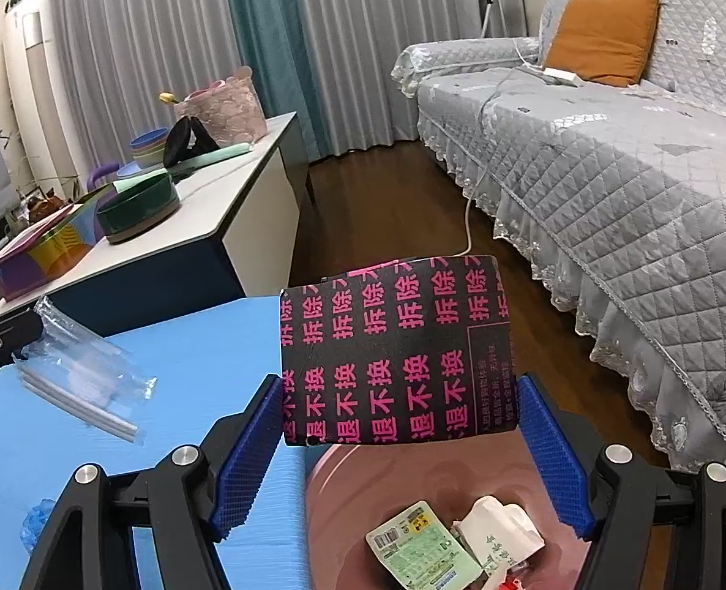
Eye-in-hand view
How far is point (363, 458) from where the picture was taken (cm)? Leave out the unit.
32
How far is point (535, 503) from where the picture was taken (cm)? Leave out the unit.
32
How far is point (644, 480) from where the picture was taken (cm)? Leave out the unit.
5
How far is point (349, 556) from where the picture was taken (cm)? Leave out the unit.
31
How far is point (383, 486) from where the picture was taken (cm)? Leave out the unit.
34
